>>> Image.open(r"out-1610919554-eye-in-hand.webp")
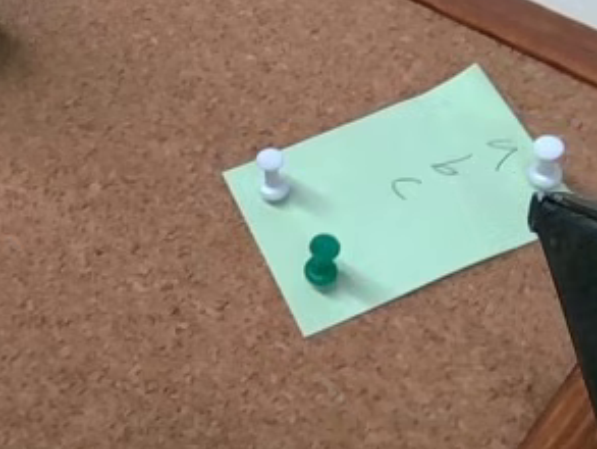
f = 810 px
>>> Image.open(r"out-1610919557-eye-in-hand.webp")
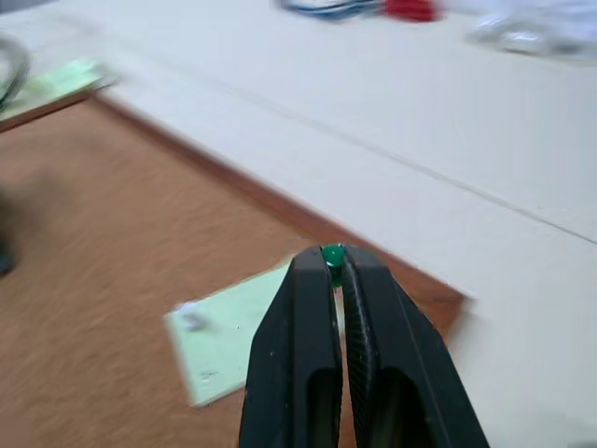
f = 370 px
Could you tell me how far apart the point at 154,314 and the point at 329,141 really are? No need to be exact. 206 millimetres.
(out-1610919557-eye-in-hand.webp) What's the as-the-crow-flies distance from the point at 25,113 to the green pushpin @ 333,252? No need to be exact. 366 millimetres.
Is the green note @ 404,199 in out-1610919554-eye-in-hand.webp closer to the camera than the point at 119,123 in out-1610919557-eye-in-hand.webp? Yes.
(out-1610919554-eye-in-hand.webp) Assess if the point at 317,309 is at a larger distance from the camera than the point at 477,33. No.
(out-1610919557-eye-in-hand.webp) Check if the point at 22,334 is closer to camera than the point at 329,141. Yes.
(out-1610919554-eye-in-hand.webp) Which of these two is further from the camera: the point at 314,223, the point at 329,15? The point at 329,15.
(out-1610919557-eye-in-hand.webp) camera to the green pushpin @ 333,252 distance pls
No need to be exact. 96 millimetres.
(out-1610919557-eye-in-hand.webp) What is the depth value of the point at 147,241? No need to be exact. 215 millimetres.
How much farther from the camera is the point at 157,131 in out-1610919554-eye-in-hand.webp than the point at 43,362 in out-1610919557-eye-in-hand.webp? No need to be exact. 52 millimetres.
